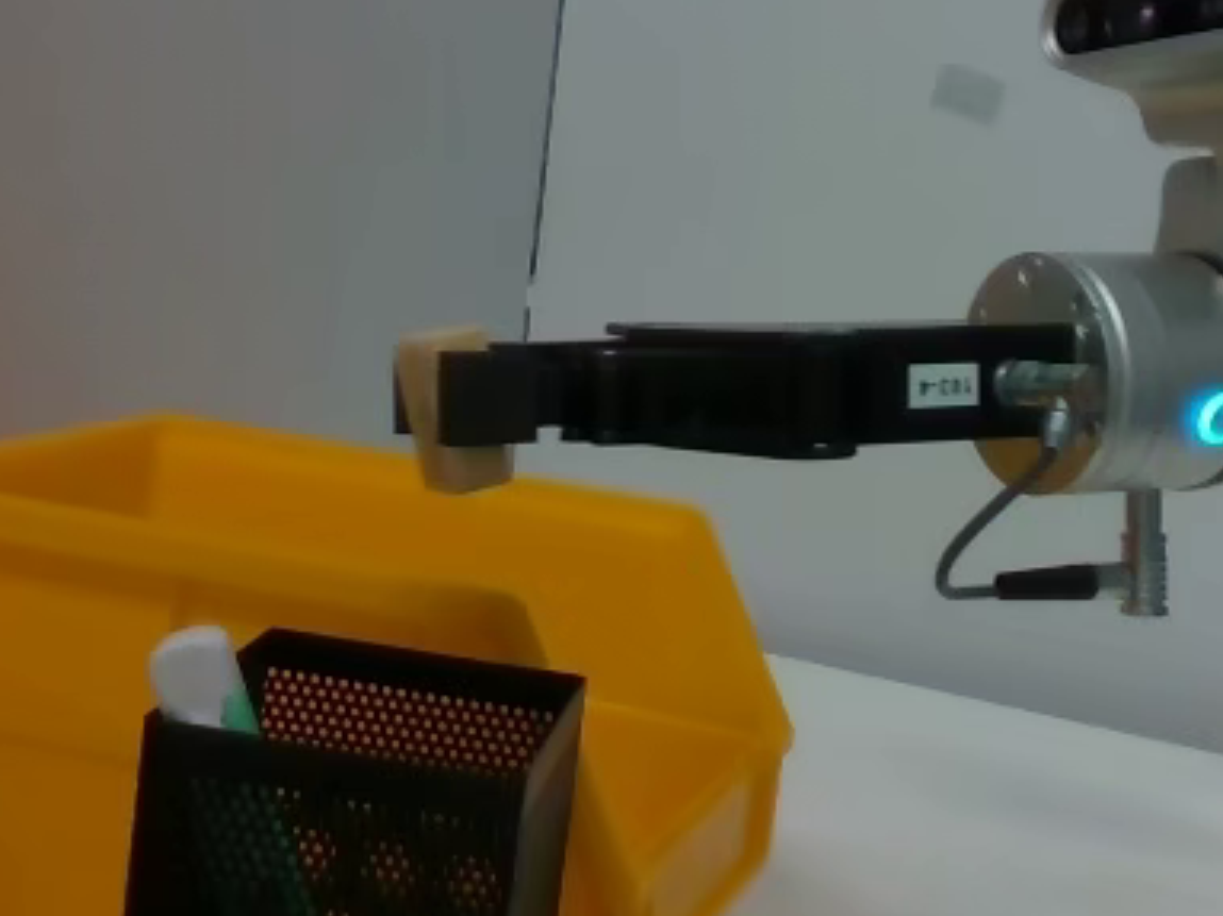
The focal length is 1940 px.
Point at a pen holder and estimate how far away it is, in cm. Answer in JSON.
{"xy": [343, 869], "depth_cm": 35.5}
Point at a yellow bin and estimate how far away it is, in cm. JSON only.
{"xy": [46, 556], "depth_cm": 47.2}
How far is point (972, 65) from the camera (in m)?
0.870
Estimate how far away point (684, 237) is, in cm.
91.8
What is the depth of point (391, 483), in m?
0.582
